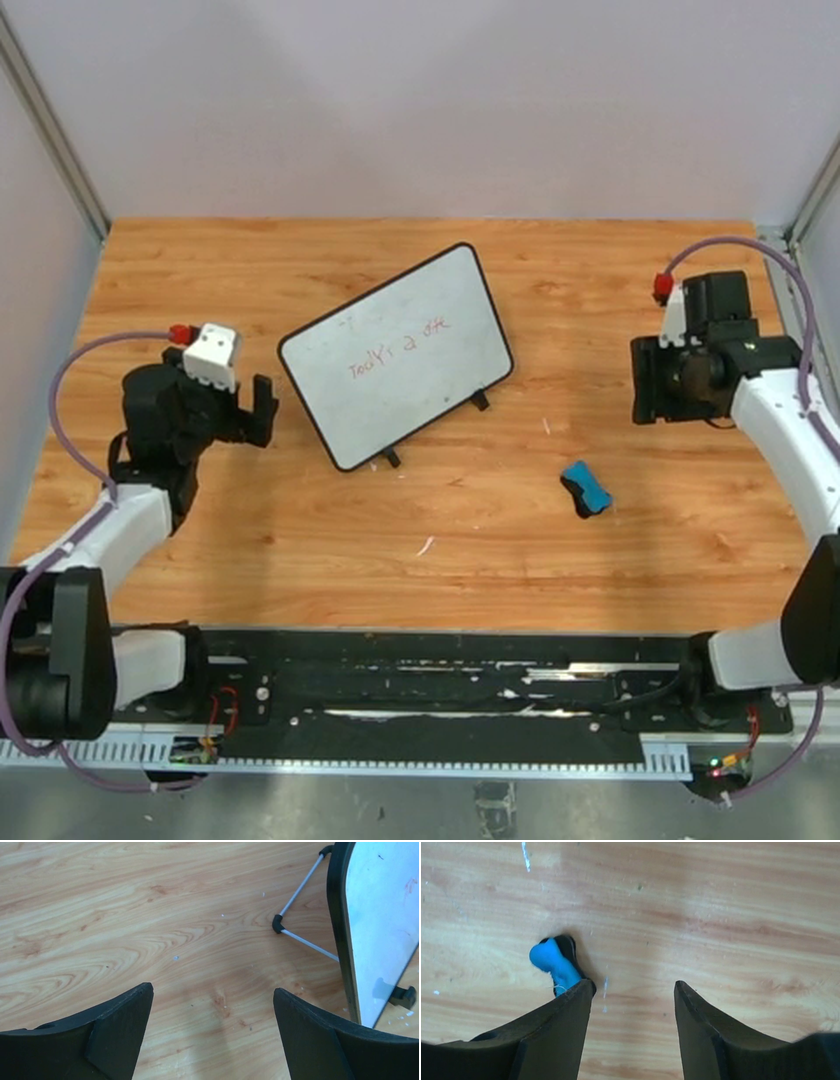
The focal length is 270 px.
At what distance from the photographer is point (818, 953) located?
0.251m

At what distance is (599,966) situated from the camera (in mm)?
278

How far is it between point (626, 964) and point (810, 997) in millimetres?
193

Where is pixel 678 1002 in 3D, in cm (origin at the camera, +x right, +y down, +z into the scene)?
(2.2, 1.9, 12.2)

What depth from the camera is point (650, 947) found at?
0.265 m

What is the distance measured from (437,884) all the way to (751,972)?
0.318 m

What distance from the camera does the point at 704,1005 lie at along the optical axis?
103 millimetres

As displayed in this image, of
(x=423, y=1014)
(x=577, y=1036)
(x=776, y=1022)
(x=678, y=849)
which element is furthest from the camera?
(x=423, y=1014)

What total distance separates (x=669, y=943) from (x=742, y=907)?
0.076 m

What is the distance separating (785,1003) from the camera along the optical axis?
27.3 cm

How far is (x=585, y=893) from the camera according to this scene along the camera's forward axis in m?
0.252

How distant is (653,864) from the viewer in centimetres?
23.6

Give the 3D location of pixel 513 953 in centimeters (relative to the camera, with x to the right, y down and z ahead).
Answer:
(-12.0, -0.8, 28.2)

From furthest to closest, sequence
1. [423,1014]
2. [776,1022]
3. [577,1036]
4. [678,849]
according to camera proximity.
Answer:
[423,1014], [776,1022], [678,849], [577,1036]

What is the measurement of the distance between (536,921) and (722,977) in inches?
7.60

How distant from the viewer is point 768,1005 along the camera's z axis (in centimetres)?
27.6

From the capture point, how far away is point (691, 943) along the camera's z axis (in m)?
0.259

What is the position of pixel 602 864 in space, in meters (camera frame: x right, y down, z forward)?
(-0.025, -0.088, 0.241)

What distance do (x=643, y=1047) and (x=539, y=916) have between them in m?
0.180

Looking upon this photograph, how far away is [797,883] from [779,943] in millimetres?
57

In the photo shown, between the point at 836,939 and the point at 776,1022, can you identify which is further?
the point at 776,1022

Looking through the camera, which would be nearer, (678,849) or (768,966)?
(678,849)
